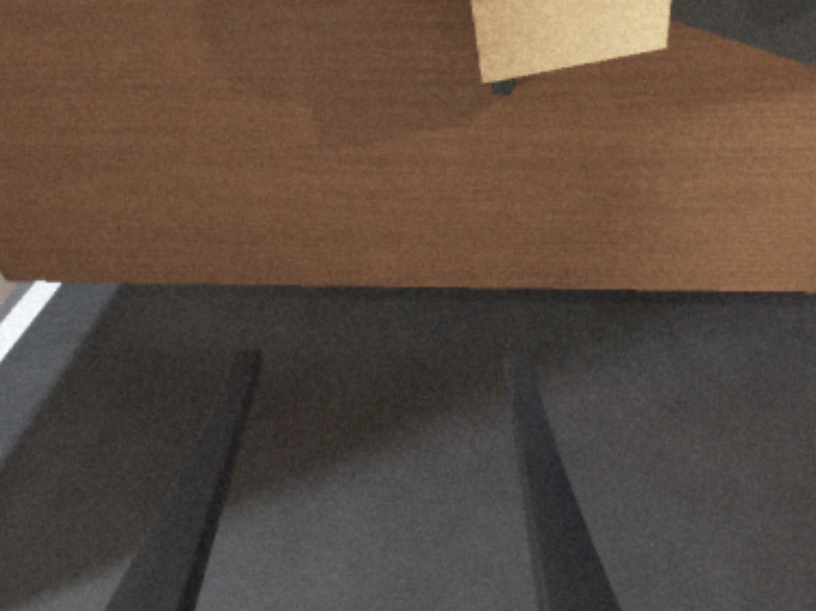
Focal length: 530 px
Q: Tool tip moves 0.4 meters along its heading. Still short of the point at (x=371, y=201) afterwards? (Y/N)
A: N
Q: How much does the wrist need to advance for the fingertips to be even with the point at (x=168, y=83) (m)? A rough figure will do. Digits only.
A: 0.25
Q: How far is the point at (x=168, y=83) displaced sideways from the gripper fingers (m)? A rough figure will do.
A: left: 0.15
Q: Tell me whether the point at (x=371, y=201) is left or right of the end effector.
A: left
